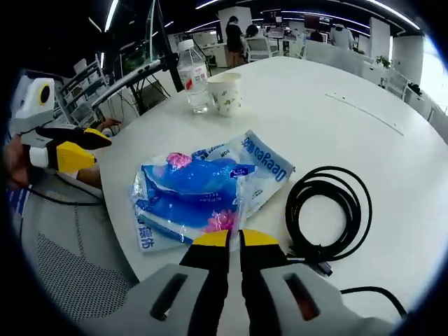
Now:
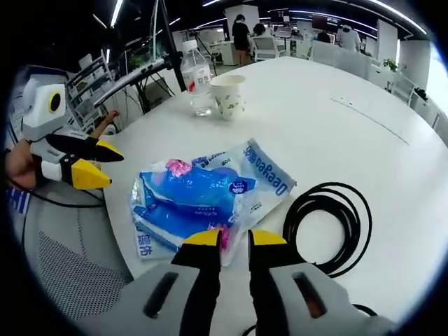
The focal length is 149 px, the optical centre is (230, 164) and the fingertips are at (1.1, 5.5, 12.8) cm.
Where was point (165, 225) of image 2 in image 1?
[169, 215]
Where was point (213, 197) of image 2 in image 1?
[216, 183]
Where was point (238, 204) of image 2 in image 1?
[240, 185]
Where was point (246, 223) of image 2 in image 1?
[250, 207]
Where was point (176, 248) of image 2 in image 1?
[180, 239]
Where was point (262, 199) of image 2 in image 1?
[263, 185]
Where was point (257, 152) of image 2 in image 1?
[255, 142]
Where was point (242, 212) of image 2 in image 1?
[245, 194]
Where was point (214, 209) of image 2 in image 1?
[218, 194]
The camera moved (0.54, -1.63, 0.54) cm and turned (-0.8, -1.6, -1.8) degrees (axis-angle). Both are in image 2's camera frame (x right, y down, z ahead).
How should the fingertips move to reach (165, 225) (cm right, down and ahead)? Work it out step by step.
Same point in image 1: (169, 215)
Lens distortion: too large to triangulate
Depth by eye: about 14.7 cm
Right of the camera: about -7.4 cm
Down from the camera: about 6.9 cm
Offset = (right, down, depth) - fingertips = (-7.4, 6.9, 14.7) - (1.1, 5.5, 12.8) = (-8.5, 1.4, 1.9) cm
Would closing now pinch that exact spot? no
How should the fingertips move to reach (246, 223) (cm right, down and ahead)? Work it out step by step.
Same point in image 1: (250, 207)
Lens distortion: too large to triangulate
Depth by eye: about 15.0 cm
Right of the camera: about 1.8 cm
Down from the camera: about 6.4 cm
Offset = (right, down, depth) - fingertips = (1.8, 6.4, 15.0) - (1.1, 5.5, 12.8) = (0.7, 0.9, 2.2) cm
Would closing now pinch that exact spot? no
